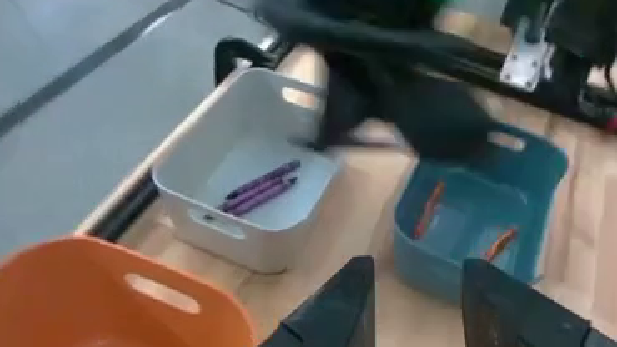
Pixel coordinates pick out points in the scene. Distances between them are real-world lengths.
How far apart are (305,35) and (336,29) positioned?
1.5cm

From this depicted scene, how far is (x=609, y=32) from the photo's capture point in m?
0.61

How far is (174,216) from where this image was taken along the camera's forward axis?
50.8 centimetres

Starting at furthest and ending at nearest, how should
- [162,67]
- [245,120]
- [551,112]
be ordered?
[162,67] > [551,112] > [245,120]

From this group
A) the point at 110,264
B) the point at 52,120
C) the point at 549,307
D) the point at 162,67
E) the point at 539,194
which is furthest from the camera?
the point at 162,67

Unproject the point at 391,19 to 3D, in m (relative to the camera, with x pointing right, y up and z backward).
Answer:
(0.041, 0.076, -0.264)

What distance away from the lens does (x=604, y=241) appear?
1.857ft

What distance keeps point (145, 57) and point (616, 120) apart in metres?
1.78

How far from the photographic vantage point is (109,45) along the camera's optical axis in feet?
7.05

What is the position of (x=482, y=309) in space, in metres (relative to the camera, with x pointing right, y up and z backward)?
(0.029, -0.023, -0.087)

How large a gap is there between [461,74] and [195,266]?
452 mm

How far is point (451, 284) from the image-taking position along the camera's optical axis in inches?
18.67

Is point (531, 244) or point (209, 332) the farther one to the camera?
point (531, 244)

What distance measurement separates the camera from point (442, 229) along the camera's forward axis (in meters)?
0.56

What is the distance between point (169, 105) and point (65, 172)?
0.41 metres

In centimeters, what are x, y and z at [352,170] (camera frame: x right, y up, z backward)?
(5.2, 0.3, -61.7)

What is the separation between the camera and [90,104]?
1.92m

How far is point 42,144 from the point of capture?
178.5 cm

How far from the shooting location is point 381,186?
603 millimetres

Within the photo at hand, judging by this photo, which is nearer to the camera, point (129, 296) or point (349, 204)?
point (129, 296)

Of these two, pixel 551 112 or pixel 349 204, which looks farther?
pixel 551 112

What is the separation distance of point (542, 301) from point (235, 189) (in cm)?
51.0

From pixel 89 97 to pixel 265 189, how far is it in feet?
5.11
